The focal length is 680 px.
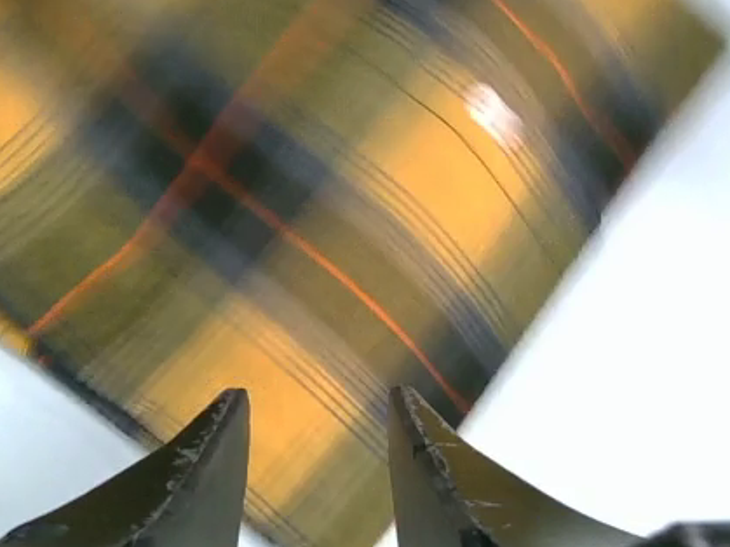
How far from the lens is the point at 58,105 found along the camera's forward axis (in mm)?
214

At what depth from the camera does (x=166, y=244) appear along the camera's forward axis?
21.6cm

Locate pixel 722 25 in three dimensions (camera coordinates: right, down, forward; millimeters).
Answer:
(145, -101, 296)

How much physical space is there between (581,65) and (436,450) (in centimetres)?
18.8

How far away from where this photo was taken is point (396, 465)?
0.130 metres

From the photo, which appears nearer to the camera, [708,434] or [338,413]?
[338,413]

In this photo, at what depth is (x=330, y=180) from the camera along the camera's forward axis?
0.226 m

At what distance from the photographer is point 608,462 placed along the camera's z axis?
256 mm

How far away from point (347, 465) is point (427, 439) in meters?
0.113

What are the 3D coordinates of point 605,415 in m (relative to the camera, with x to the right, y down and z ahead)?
(0.089, 0.053, 0.258)

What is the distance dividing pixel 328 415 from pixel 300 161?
3.25 inches

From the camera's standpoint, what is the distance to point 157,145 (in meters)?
0.219

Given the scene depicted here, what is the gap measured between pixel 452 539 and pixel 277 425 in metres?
0.143

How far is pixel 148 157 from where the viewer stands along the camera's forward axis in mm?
218

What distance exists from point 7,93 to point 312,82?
0.096 metres

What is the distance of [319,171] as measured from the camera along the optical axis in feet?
0.741

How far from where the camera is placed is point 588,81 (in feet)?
0.823

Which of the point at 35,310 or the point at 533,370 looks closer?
the point at 35,310

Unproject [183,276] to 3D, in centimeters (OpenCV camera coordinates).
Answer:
(-5.8, 0.1, 21.6)

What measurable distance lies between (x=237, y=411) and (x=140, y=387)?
0.312 ft
